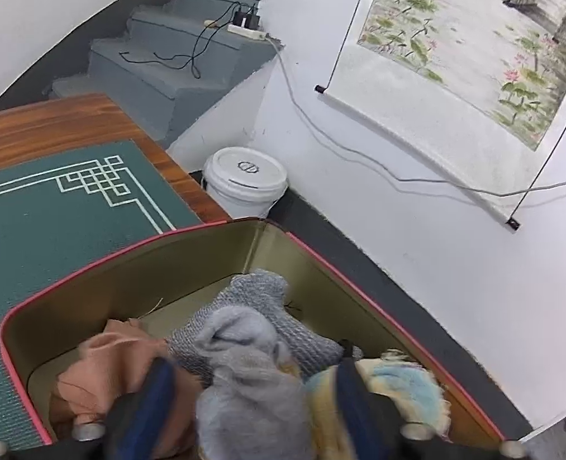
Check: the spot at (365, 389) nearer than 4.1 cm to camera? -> no
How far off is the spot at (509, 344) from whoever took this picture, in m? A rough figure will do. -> 0.93
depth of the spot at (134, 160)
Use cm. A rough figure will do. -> 34
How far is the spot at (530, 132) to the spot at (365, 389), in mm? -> 1012
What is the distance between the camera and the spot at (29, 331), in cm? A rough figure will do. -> 12
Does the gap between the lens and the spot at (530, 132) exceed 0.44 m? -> yes
